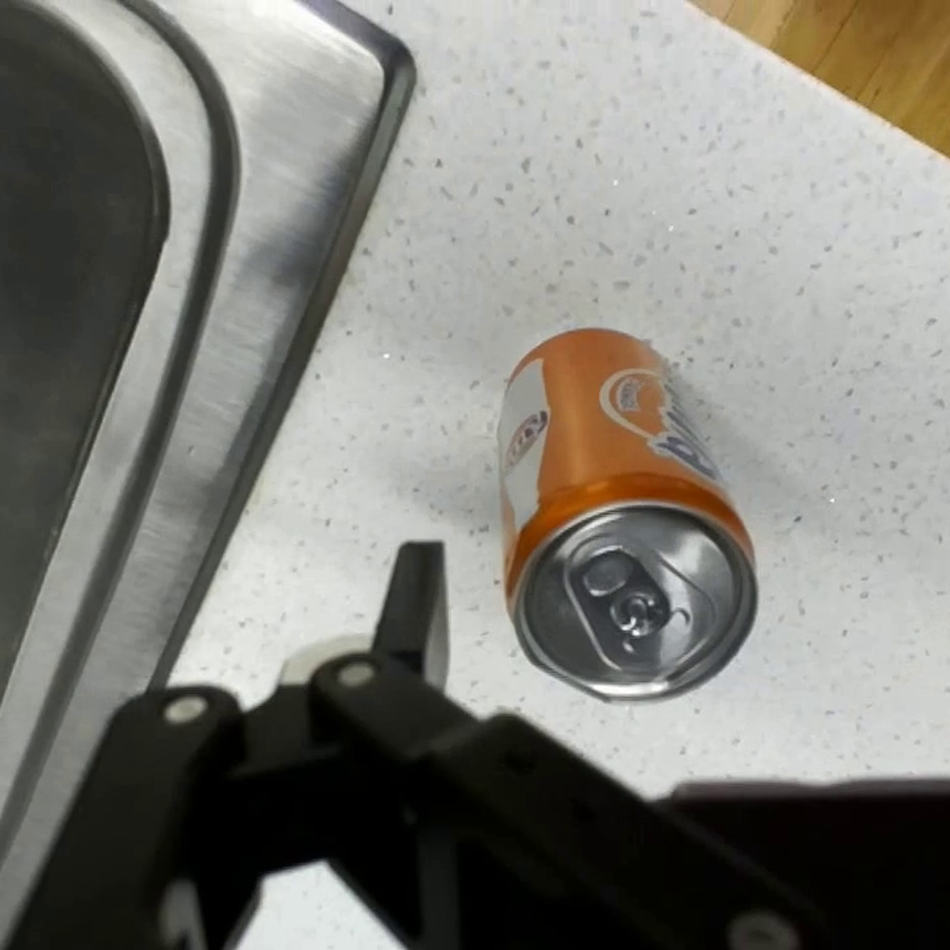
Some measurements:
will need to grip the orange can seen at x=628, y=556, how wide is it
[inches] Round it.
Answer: 2 in
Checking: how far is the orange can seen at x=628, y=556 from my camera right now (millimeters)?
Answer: 204 mm
